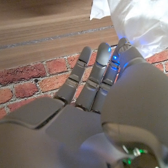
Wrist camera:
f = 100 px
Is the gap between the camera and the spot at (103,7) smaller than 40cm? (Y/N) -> Y
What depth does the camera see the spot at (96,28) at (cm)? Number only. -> 25.9
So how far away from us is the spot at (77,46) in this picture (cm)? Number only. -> 40.2
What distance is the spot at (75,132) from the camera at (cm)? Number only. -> 6.0
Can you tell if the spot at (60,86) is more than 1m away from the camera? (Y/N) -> N
